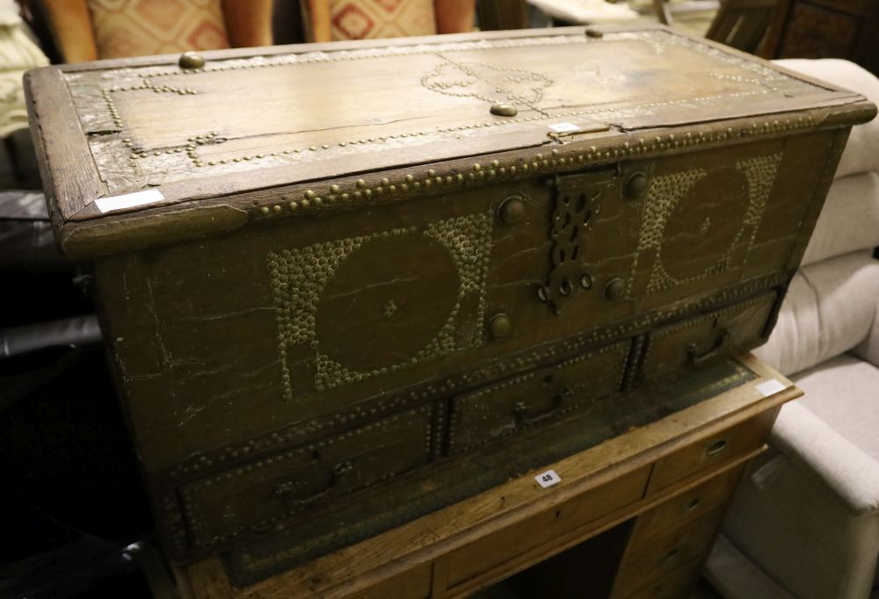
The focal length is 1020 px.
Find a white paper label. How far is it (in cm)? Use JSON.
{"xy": [128, 200], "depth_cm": 97.8}
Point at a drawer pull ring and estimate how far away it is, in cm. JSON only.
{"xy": [320, 494], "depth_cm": 122.2}
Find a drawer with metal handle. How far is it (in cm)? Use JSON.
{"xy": [303, 478], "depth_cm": 120.6}
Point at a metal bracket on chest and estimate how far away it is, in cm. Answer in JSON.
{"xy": [570, 235], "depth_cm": 123.8}
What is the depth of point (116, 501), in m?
1.445
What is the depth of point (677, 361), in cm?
150.6
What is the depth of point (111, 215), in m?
0.956
